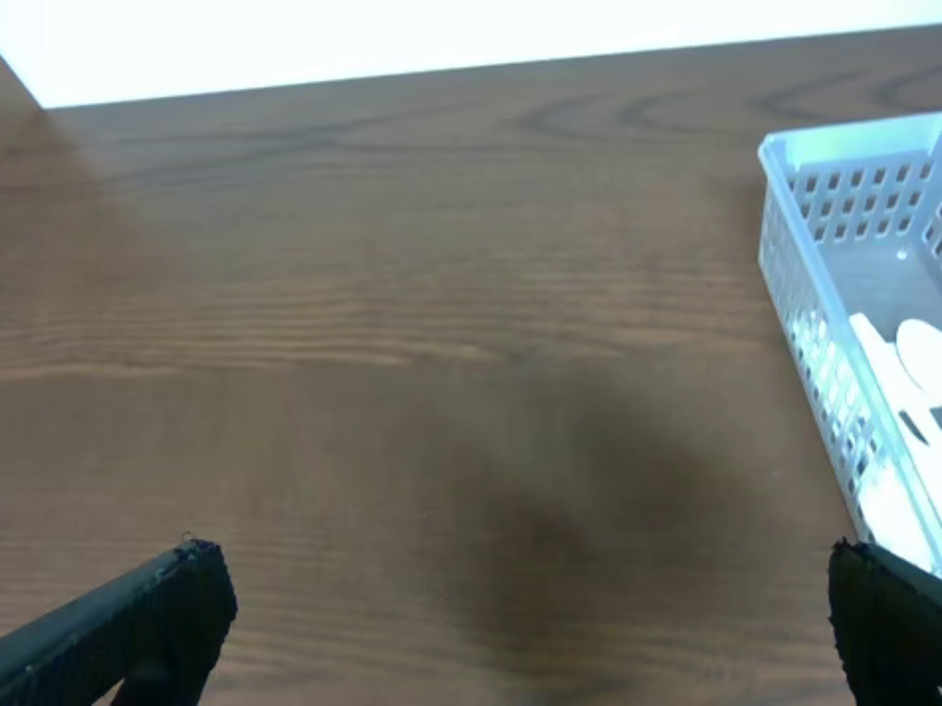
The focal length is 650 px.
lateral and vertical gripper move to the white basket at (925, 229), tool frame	25.6cm to the right, then 3.8cm down
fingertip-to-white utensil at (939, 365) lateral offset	23.5cm to the right
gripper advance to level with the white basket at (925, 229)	32.9cm
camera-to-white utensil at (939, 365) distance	36.1cm
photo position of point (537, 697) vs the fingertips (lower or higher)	lower
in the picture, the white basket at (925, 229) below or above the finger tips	above
